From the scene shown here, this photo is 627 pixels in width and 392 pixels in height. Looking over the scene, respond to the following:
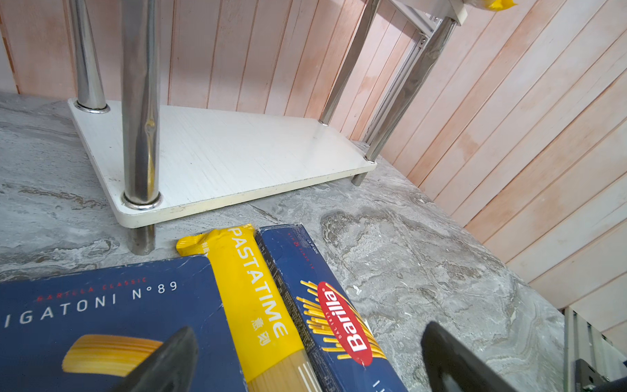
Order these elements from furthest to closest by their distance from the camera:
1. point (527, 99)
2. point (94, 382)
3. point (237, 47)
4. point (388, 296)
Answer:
point (527, 99) → point (237, 47) → point (388, 296) → point (94, 382)

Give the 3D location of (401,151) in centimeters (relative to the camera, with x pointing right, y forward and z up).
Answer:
(32.8, 88.3, 15.5)

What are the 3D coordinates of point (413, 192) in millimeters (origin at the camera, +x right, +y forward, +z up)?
(308, 723, 9)

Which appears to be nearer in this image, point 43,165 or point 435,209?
point 43,165

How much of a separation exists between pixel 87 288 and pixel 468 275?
595 millimetres

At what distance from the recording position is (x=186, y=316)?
0.151 meters

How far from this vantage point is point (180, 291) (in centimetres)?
16.1

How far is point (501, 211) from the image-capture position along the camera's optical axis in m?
0.682

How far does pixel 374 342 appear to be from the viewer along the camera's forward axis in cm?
23.0

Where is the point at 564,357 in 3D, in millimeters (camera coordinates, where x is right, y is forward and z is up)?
(458, 421, -274)

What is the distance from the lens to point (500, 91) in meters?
0.669

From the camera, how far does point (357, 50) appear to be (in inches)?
20.51

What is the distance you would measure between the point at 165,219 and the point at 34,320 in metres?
0.106

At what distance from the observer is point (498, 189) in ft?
2.251

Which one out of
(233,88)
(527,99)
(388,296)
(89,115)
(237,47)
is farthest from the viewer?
(527,99)

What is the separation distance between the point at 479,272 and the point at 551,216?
28.6 centimetres

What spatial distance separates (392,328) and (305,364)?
0.157m

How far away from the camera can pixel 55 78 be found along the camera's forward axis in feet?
1.205

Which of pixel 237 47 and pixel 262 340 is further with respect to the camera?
pixel 237 47

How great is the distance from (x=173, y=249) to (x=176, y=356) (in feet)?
0.683

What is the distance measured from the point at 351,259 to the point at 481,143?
1.987 ft

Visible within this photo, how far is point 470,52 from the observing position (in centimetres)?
71.4

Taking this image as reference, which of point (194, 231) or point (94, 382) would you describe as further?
point (194, 231)
